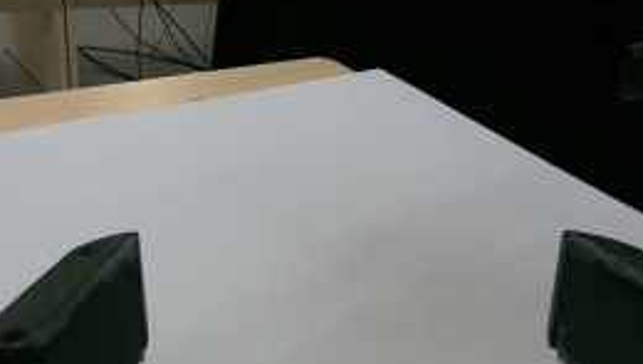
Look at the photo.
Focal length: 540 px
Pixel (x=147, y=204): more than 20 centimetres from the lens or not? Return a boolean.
True
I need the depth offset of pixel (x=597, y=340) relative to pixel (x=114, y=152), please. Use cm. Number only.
-34.2
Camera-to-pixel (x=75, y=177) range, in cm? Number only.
39.1
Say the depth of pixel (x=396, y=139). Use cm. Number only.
55.4
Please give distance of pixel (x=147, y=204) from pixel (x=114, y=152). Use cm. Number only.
7.2
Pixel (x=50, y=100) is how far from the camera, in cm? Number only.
51.5
